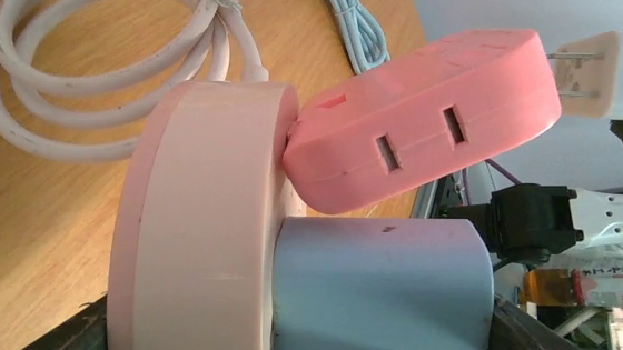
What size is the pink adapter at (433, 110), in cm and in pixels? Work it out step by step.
Real span ≈ 5.2 cm
Edge pixels: (286, 169), (549, 65)
Span in the image = √((549 - 286)² + (169 - 65)²) = 283 px
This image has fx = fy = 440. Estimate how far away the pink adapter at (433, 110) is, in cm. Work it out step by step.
Depth = focal length · real span / span in the image = 440 · 5.2 / 283 = 8.1 cm
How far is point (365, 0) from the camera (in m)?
0.504
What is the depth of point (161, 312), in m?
0.074
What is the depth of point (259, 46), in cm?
33.0
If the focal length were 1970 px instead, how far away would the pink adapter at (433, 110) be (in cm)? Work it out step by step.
Depth = focal length · real span / span in the image = 1970 · 5.2 / 283 = 36.2 cm
